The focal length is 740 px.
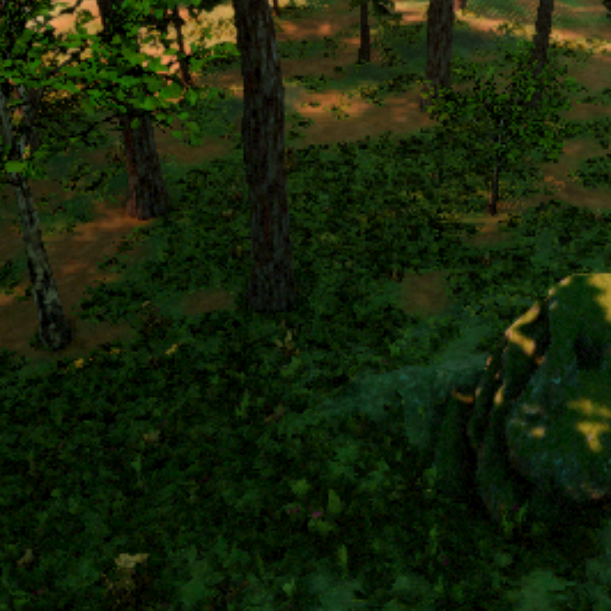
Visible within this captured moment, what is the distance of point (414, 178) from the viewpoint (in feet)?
79.9

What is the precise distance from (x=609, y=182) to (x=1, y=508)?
19.1 meters

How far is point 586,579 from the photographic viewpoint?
28.5 feet

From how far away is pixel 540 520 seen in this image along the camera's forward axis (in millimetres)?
9625

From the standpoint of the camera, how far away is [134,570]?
1096cm

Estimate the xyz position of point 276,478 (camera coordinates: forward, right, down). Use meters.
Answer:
(12.00, -0.36, 2.61)

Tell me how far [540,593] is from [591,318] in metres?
3.69

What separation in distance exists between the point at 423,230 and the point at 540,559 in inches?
537

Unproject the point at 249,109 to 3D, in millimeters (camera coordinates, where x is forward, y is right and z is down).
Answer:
(16114, -1185, -4414)

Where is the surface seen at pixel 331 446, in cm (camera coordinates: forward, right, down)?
(1244, 51, 223)

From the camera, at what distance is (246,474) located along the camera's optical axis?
12.3m

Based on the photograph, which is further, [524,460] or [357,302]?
[357,302]

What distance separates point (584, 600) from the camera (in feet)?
27.0

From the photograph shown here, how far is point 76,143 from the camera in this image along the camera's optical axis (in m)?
26.0

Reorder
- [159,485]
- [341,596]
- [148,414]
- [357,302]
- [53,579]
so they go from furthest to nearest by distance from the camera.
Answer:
[357,302]
[148,414]
[159,485]
[53,579]
[341,596]

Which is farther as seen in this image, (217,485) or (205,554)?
(217,485)

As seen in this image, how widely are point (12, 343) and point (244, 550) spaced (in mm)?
10358

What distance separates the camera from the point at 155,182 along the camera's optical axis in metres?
22.6

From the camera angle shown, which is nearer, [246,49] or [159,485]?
[159,485]

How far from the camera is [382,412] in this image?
41.4 ft

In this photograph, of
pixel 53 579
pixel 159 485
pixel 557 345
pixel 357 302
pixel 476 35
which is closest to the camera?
pixel 557 345

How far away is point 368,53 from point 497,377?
948 inches

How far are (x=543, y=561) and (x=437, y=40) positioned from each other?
22.3 m
